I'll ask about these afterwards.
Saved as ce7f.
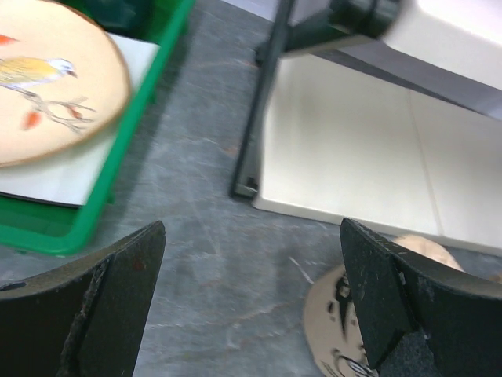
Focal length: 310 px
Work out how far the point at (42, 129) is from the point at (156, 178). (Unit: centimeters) 10.7 cm.
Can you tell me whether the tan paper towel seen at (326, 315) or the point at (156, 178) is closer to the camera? The tan paper towel seen at (326, 315).
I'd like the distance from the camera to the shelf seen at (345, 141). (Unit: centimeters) 37.9 cm.
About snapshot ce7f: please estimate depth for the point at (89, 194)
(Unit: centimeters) 22.3 cm.
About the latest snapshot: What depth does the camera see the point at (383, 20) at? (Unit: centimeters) 14.0 cm.
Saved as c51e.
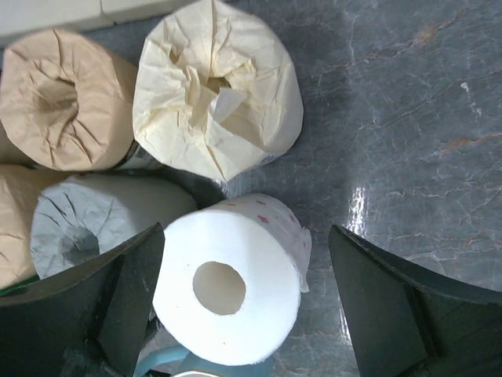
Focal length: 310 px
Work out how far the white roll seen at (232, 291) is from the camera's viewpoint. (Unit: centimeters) 22.2 cm.
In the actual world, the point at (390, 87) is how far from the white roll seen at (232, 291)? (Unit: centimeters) 22.6 cm.
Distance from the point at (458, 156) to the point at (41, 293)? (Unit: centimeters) 31.1 cm.
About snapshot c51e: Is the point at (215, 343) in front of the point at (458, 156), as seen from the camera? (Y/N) Y.
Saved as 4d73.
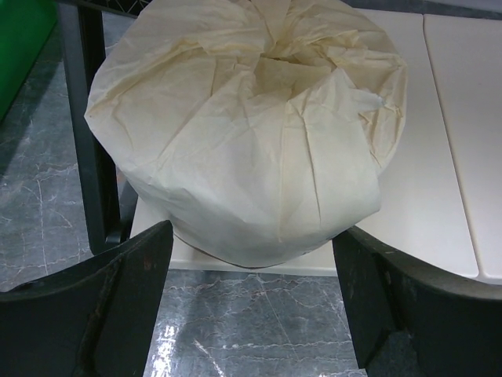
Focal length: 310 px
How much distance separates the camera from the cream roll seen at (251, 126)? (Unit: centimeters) 9.5 cm.
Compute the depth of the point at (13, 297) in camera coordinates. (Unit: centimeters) 6.1 cm.
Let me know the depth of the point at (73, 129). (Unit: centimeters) 17.0 cm.
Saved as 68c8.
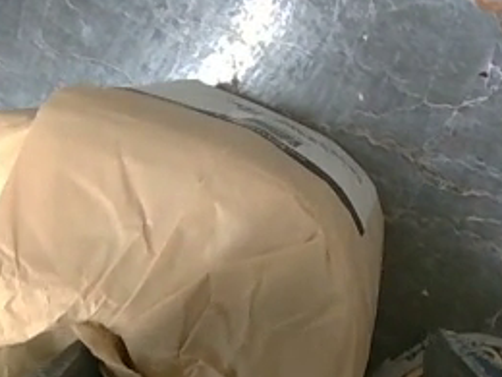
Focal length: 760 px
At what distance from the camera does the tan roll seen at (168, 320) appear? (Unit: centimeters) 11.9 cm.
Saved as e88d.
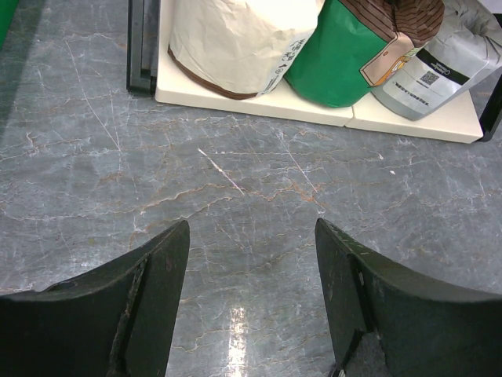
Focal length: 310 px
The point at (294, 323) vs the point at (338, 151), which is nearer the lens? The point at (294, 323).
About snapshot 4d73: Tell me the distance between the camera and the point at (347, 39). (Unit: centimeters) 11.6 cm.
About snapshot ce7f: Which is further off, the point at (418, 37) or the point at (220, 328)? The point at (220, 328).
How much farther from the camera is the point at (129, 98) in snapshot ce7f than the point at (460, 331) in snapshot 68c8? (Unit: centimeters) 7.5 cm.
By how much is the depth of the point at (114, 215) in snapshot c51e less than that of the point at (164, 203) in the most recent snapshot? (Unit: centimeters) 6.7 cm.
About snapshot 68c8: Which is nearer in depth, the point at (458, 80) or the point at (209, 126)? The point at (209, 126).
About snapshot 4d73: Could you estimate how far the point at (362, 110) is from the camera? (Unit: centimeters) 10.4 cm.
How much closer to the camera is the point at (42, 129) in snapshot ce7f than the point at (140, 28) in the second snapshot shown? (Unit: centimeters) 6.0 cm.
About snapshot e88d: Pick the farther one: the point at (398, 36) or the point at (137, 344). The point at (398, 36).
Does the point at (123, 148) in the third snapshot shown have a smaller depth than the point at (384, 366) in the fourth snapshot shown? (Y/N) Y.
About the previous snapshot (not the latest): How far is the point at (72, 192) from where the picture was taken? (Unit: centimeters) 12.1 cm.
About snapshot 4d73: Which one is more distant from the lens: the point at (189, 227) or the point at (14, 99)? The point at (14, 99).
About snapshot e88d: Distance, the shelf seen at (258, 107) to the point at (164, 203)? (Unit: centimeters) 14.4 cm.
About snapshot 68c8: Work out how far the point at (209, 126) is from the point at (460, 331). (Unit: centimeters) 13.2 cm.
